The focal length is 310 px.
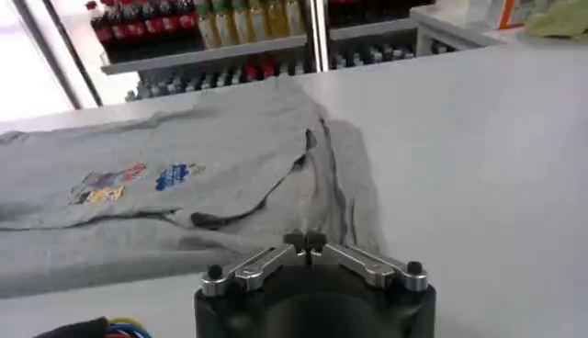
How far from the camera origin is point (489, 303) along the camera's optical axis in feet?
0.61

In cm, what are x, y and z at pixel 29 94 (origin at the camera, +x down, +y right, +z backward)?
(-54.2, -180.1, -202.7)

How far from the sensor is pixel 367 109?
43.2cm

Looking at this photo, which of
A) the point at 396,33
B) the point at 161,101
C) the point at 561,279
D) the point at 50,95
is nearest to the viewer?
the point at 561,279

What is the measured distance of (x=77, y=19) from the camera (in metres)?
1.77

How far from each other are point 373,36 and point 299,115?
1196 mm

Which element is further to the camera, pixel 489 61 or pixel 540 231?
pixel 489 61

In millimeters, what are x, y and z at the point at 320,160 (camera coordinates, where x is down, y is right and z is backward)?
(-16, 25, -336)

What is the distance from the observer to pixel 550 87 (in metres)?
0.42

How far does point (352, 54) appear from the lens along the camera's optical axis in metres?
1.42

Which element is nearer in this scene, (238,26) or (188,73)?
(238,26)

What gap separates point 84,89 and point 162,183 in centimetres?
216.0

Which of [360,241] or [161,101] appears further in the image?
[161,101]

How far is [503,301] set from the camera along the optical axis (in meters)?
0.19

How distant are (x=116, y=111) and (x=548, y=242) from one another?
2.175 feet

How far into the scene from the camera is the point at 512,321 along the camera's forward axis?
0.18 metres

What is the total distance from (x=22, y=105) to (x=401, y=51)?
96.91 inches

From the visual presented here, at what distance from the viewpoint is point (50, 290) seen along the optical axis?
0.24m

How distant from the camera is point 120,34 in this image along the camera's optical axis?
1.25 metres

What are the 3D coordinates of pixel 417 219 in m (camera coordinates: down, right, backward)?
(0.037, 0.099, -0.251)

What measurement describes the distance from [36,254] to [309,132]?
305mm

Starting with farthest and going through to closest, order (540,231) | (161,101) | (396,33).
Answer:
(396,33)
(161,101)
(540,231)

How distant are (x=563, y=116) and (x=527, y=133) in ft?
0.21
